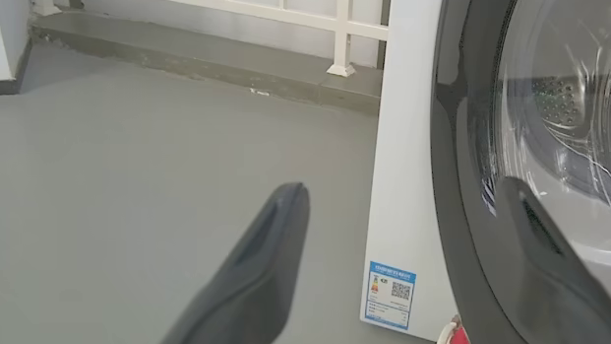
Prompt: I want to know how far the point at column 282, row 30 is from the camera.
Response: Close to 1.44 meters.

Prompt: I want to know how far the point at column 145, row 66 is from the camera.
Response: Close to 1.52 meters.

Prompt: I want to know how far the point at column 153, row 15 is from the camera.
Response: Close to 1.60 meters.

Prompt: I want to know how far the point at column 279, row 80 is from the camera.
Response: Close to 1.35 meters.

